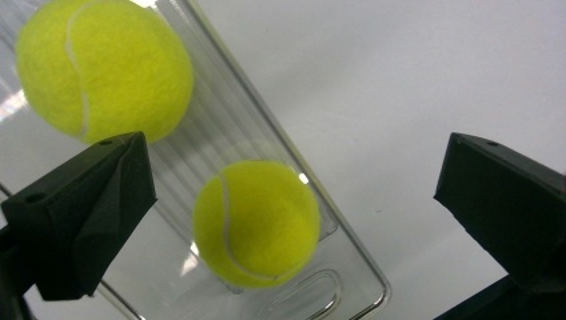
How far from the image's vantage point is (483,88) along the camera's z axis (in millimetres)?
190

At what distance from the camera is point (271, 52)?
0.558ft

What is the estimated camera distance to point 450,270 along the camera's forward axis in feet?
0.73

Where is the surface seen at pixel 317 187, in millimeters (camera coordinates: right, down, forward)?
(23, 18, 195)

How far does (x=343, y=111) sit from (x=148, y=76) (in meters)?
0.12

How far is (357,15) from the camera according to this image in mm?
170

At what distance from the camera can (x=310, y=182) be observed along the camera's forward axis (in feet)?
0.64

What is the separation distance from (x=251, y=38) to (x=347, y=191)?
11.5cm

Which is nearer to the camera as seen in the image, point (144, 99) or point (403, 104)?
point (144, 99)

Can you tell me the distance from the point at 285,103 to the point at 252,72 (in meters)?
0.03

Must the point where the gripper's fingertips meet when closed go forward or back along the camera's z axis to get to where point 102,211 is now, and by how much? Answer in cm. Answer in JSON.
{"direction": "back", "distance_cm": 4.3}

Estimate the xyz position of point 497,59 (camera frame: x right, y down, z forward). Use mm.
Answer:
(139, -66, 186)

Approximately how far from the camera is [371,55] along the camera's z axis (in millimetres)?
177

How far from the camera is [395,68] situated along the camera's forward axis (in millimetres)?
181

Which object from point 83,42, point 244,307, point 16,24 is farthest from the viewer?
point 244,307

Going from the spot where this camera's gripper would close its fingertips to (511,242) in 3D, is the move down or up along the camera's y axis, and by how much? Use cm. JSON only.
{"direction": "down", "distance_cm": 2.4}

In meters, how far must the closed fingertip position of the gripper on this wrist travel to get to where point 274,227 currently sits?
0.04

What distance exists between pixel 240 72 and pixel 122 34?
0.08m

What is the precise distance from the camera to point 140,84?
110mm

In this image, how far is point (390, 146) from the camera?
0.633 feet

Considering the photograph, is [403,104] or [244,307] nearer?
[403,104]

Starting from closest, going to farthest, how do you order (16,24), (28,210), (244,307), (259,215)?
(28,210) → (259,215) → (16,24) → (244,307)

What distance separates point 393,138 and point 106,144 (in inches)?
6.57

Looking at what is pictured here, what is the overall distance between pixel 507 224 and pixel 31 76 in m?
0.16

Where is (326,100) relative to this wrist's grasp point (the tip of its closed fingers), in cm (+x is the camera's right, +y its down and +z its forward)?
(2.2, -3.3, 7.3)

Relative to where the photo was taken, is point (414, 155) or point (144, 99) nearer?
point (144, 99)

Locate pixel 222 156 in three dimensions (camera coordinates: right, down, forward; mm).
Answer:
(-38, -2, 182)
